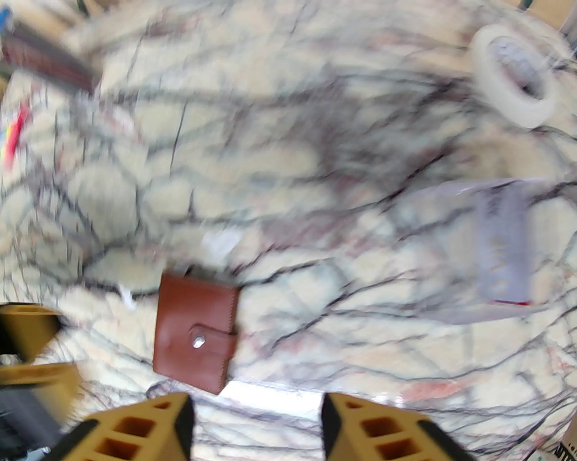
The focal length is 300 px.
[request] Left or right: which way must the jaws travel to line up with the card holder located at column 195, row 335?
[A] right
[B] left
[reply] B
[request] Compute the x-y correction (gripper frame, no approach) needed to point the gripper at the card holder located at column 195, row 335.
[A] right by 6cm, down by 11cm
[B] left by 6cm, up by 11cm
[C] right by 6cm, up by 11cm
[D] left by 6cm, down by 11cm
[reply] D
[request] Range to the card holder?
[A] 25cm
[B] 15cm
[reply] A
